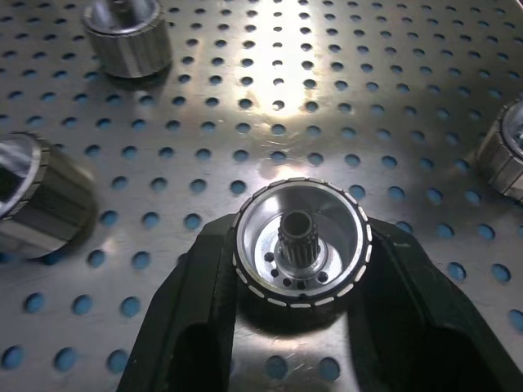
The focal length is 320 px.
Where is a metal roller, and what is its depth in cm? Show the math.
Location: (46, 193)
Edges: (47, 143), (47, 253)
Size in the image = 253 - 143 = 110 px
Actual size ≈ 3.4 cm
Depth = focal length × actual size / size in the image = 320 × 3.4 / 110 = 9.9 cm
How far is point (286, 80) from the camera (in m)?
0.150
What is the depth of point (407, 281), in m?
0.071
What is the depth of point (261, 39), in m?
0.166
